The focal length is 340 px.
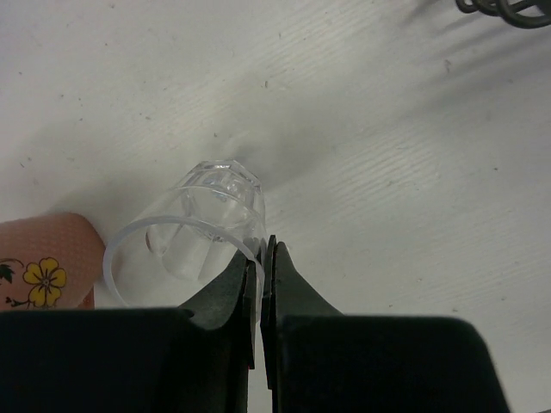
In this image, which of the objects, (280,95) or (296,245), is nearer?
(280,95)

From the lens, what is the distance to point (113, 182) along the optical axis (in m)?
0.225

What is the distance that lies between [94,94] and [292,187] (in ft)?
0.445

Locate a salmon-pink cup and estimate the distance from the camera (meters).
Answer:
(44, 268), 0.178 meters

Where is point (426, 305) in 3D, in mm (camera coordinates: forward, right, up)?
(236, 103, -68)

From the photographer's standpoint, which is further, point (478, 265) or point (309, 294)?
point (478, 265)

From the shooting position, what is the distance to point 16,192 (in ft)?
0.768

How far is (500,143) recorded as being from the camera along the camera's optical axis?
19.5 cm

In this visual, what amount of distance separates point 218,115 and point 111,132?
0.234 feet

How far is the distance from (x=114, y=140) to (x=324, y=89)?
0.136 metres

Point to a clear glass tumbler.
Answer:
[210, 224]

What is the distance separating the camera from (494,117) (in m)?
0.190

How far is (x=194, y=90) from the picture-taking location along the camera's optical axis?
20.0cm

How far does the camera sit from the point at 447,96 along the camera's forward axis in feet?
0.619

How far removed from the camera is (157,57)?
0.195 m

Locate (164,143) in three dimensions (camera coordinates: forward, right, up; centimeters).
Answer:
(21.2, -7.4, 4.2)

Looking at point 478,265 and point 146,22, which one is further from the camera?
point 478,265

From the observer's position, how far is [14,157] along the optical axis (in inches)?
8.86

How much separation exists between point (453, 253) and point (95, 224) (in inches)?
9.71
